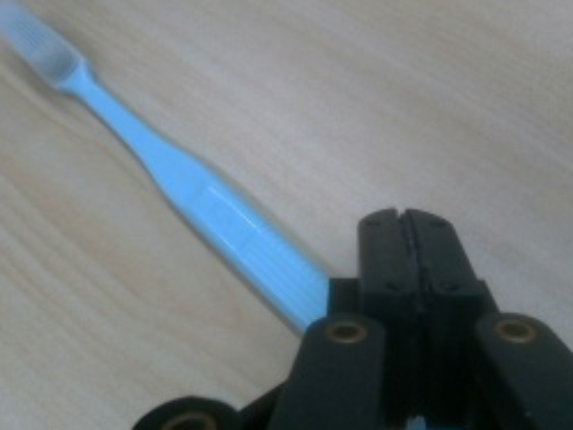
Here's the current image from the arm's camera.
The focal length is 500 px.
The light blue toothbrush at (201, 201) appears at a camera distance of 13 centimeters.
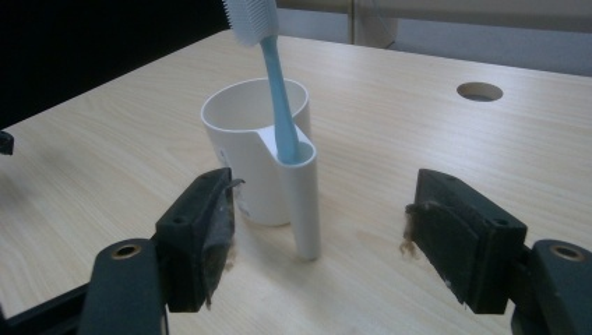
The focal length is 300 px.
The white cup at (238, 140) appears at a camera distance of 18 centimeters.
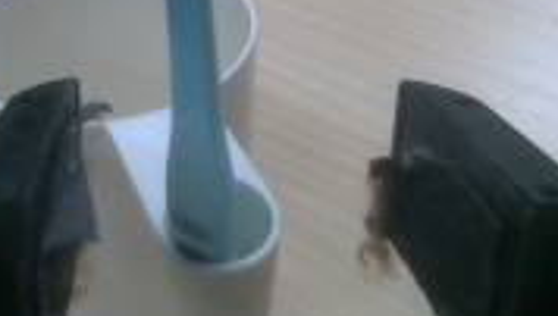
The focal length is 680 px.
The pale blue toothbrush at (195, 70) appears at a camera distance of 10 centimeters.
